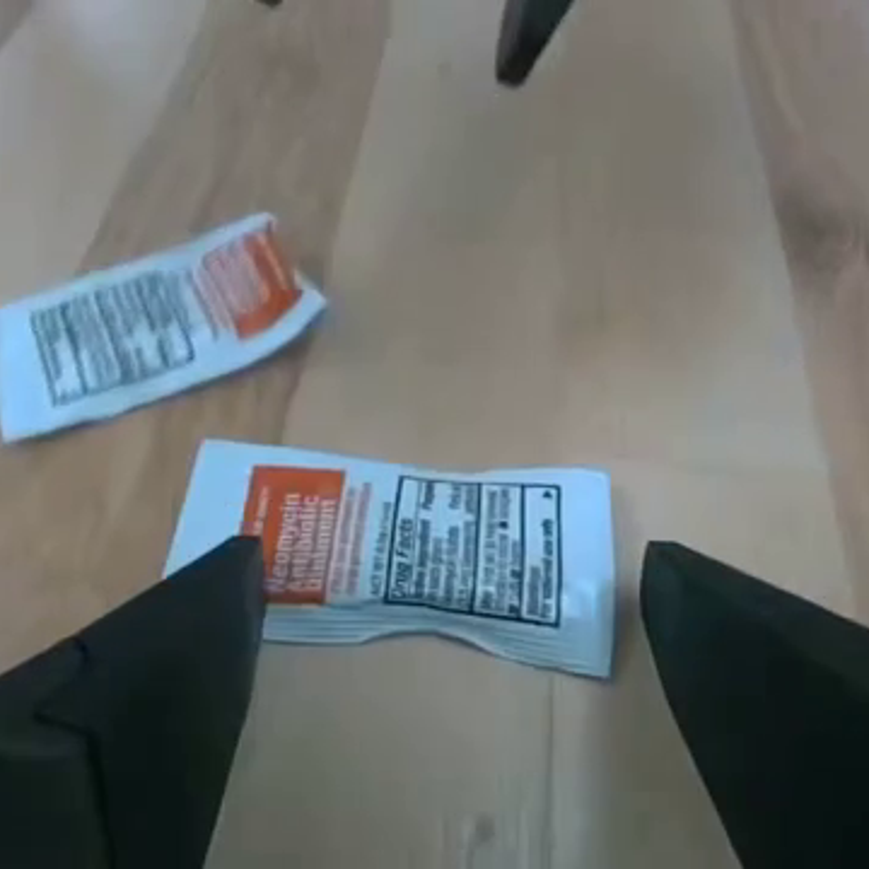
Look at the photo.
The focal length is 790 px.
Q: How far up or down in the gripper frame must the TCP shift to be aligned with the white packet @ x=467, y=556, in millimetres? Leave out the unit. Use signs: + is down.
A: -1
